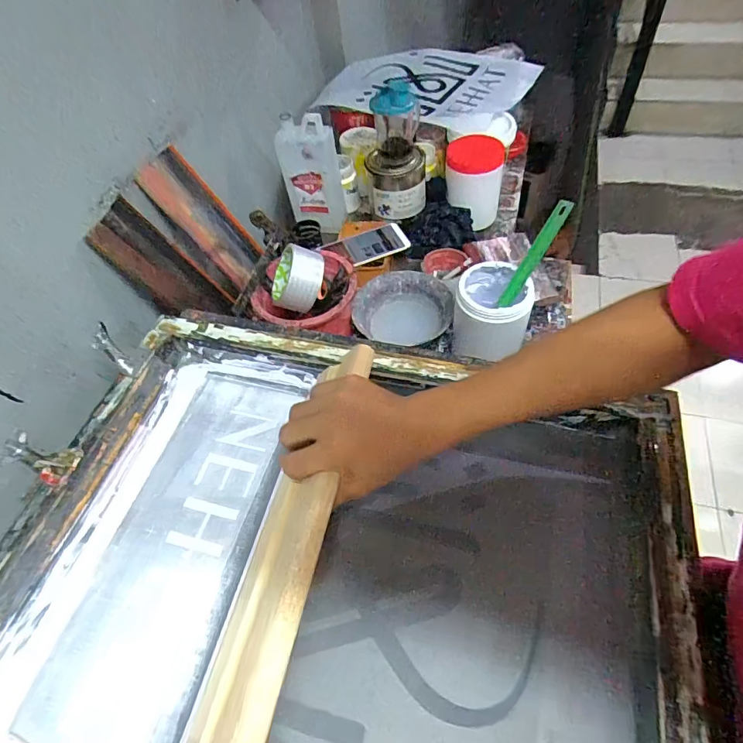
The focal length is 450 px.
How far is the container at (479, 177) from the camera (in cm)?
84.5
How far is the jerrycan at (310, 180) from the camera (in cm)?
86.3
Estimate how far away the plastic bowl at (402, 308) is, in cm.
72.4
